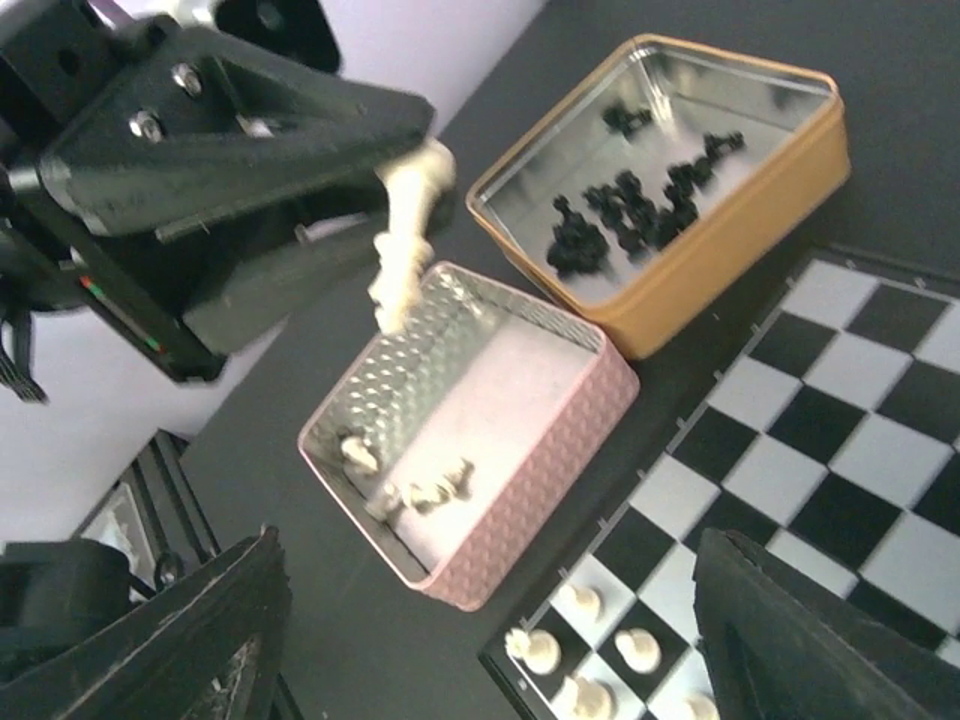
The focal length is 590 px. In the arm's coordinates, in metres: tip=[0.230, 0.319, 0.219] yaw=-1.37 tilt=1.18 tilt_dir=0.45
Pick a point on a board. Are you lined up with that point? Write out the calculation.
Board: at (818, 449)
Where the gripper would land if it went straight down: (746, 709)
Offset right in the image ~ 0.056 m
Offset up in the image ~ 0.097 m
Image right, in the arm's axes = (cos(yaw), sin(yaw)) = (cos(-1.37), sin(-1.37)) = (0.199, -0.980)
Image up, in the arm's axes = (-sin(yaw), cos(yaw)) = (0.980, 0.199)
Move = offset right * image right + offset up * image up = 0.056 * (0.199, -0.980) + 0.097 * (0.980, 0.199) = (0.106, -0.036) m
Goal = tip + move = (0.230, 0.319) + (0.106, -0.036) = (0.336, 0.283) m
Length of the move = sqrt(0.106**2 + (-0.036)**2) = 0.112 m
Lined up (within 0.02 m)? 0.112 >= 0.02, so no
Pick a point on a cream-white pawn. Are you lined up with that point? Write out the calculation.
Cream-white pawn: at (585, 599)
Where the gripper would land if it went straight down: (746, 709)
Offset right in the image ~ -0.059 m
Offset up in the image ~ 0.049 m
Image right, in the arm's axes = (cos(yaw), sin(yaw)) = (cos(-1.37), sin(-1.37)) = (0.199, -0.980)
Image up, in the arm's axes = (-sin(yaw), cos(yaw)) = (0.980, 0.199)
Move = offset right * image right + offset up * image up = -0.059 * (0.199, -0.980) + 0.049 * (0.980, 0.199) = (0.036, 0.068) m
Goal = tip + move = (0.230, 0.319) + (0.036, 0.068) = (0.266, 0.387) m
Length of the move = sqrt(0.036**2 + 0.068**2) = 0.077 m
Lined up (within 0.02 m)? 0.077 >= 0.02, so no
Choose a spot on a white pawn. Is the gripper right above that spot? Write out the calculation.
White pawn: at (638, 645)
Where the gripper would land if it went straight down: (746, 709)
Offset right in the image ~ -0.037 m
Offset up in the image ~ 0.026 m
Image right, in the arm's axes = (cos(yaw), sin(yaw)) = (cos(-1.37), sin(-1.37)) = (0.199, -0.980)
Image up, in the arm's axes = (-sin(yaw), cos(yaw)) = (0.980, 0.199)
Move = offset right * image right + offset up * image up = -0.037 * (0.199, -0.980) + 0.026 * (0.980, 0.199) = (0.018, 0.041) m
Goal = tip + move = (0.230, 0.319) + (0.018, 0.041) = (0.248, 0.360) m
Length of the move = sqrt(0.018**2 + 0.041**2) = 0.045 m
Lined up (within 0.02 m)? 0.045 >= 0.02, so no
